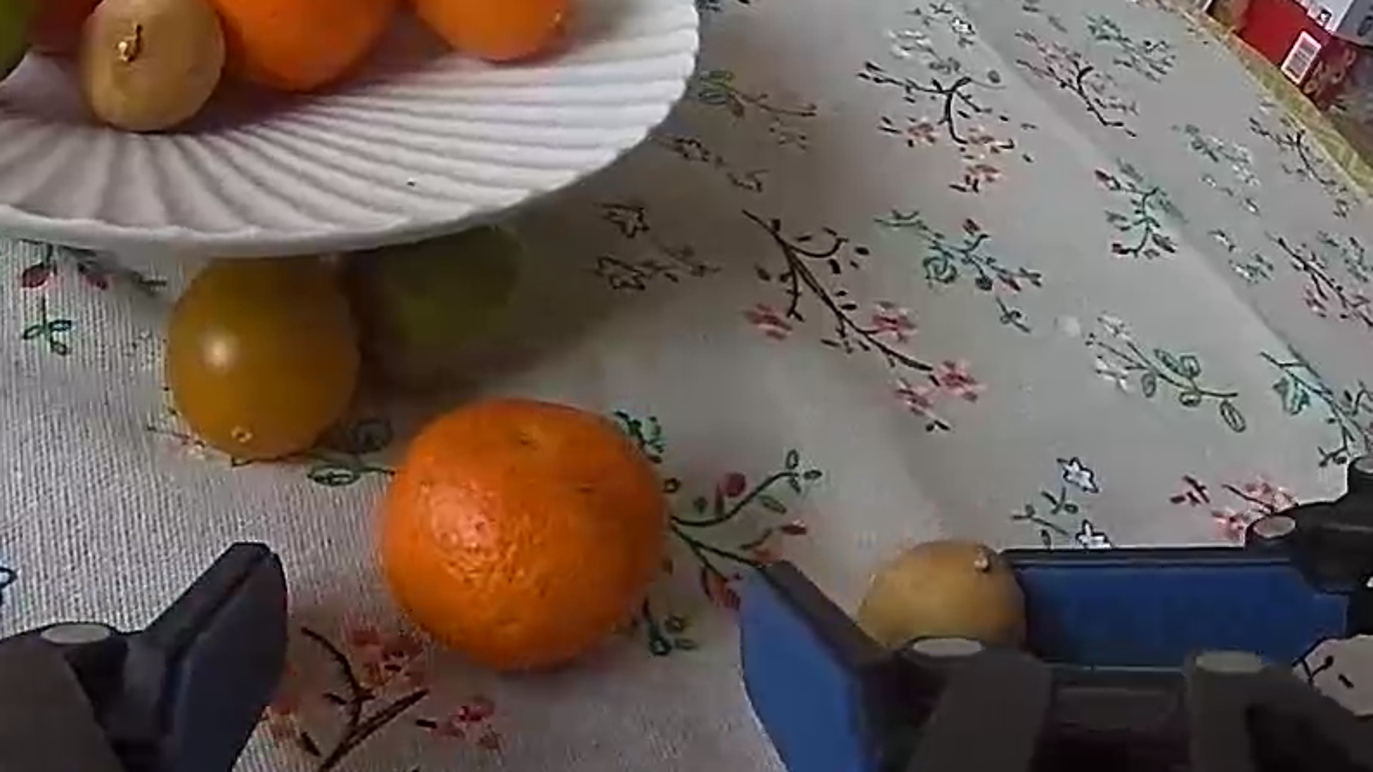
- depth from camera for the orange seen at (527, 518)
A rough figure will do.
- Roughly 6 inches from the viewpoint.
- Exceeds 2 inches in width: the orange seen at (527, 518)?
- no
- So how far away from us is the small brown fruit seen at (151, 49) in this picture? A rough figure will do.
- The camera is 8 inches from the small brown fruit seen at (151, 49).
